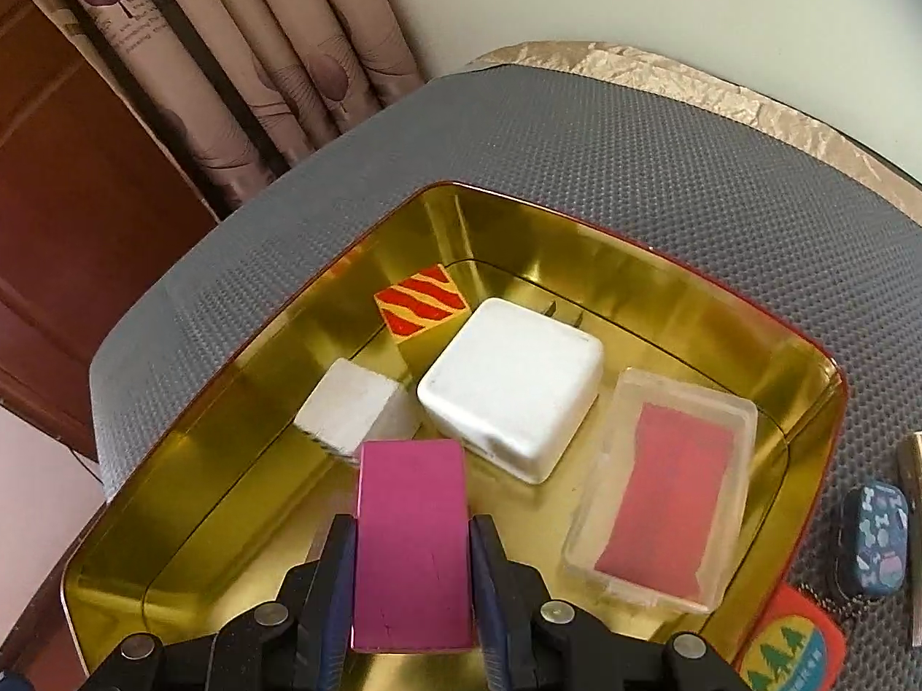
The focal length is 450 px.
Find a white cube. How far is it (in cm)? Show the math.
Position in the image: (357, 411)
Edge pixels: (334, 454), (387, 377)
Apparent size = √((387 − 334)² + (454 − 377)²) = 93 px
Real size ≈ 3.2 cm
Distance from the camera = focal length × real size ÷ apparent size = 450 × 3.2 ÷ 93 = 15.5 cm
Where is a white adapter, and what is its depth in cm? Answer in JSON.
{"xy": [513, 385], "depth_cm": 14.9}
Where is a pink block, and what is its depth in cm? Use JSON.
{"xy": [412, 544], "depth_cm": 11.5}
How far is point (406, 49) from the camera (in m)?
0.540
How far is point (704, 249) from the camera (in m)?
0.188
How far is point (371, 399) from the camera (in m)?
0.155
